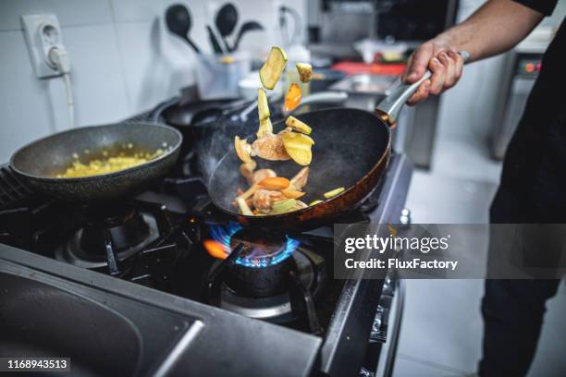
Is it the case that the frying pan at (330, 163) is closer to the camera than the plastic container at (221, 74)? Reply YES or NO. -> YES.
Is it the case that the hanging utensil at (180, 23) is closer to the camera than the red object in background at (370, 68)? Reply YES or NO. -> YES.
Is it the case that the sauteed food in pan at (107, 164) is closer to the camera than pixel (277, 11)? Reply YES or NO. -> YES.
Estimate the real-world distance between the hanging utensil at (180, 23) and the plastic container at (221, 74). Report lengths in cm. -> 15.9cm.
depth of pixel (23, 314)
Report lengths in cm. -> 54.3cm.
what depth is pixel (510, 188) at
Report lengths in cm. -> 92.7cm.
